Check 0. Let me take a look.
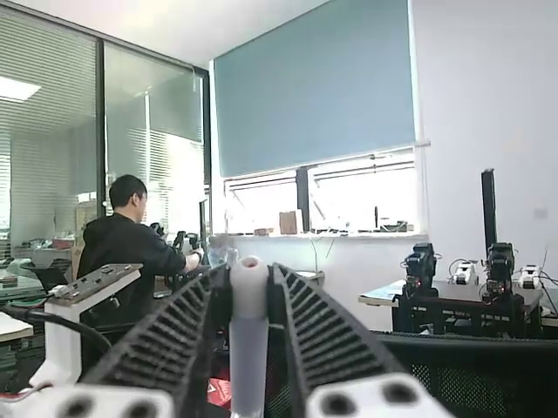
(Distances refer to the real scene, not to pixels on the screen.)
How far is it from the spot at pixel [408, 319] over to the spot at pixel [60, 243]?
2.48 m
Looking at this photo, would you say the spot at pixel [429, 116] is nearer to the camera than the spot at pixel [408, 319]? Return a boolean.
false
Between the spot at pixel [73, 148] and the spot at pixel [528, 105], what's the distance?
2.75 m
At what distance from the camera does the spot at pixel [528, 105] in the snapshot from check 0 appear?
1.66 m
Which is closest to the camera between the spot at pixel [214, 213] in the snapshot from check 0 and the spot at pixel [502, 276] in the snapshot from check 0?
the spot at pixel [502, 276] in the snapshot from check 0
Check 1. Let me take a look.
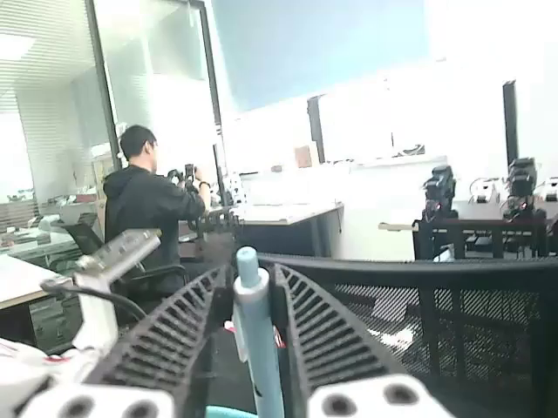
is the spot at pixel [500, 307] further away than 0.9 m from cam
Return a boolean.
false
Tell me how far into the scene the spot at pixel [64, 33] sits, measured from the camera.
2.66 m
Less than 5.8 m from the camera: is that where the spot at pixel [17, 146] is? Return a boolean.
true
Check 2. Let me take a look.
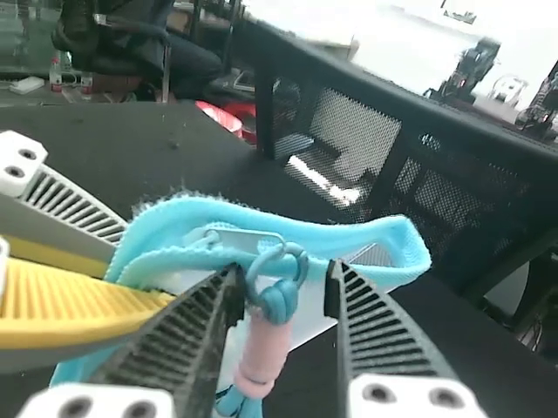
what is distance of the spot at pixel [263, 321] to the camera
0.14 m
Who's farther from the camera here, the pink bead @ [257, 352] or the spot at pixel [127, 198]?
the spot at pixel [127, 198]
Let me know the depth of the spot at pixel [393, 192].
0.51 m
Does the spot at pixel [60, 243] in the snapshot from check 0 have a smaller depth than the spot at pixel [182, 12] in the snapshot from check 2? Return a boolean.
false
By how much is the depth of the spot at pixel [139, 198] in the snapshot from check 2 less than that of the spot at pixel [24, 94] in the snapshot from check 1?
2.12 m
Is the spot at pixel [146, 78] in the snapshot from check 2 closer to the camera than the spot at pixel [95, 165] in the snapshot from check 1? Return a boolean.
true
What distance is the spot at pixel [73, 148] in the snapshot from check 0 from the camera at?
2.78 m
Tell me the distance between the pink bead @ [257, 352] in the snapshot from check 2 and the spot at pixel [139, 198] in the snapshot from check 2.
0.35 m
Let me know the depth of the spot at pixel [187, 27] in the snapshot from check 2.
1.94 m
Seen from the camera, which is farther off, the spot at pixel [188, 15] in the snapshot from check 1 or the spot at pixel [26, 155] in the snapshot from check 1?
the spot at pixel [188, 15] in the snapshot from check 1
